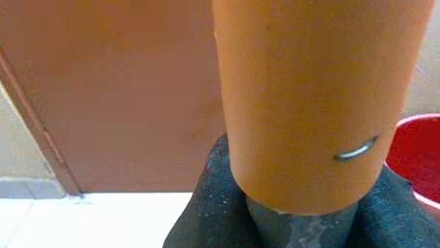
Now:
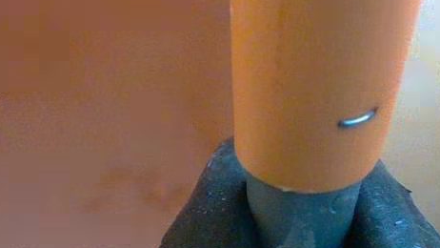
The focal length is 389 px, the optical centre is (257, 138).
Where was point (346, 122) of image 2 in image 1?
moved
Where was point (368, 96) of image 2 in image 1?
moved
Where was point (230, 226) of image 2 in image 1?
on the gripper
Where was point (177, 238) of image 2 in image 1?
on the gripper
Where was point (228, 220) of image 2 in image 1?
on the gripper
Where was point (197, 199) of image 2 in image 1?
on the gripper
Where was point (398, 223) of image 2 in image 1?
on the gripper
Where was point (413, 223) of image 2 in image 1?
on the gripper
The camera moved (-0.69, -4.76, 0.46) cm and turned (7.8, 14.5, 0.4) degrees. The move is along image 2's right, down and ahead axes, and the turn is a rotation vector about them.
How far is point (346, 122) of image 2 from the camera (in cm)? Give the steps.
Same point in image 1: it moved, so can't triangulate
Depth ≈ 5.5 cm
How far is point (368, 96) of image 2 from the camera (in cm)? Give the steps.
Same point in image 1: it moved, so can't triangulate
Depth ≈ 5.5 cm
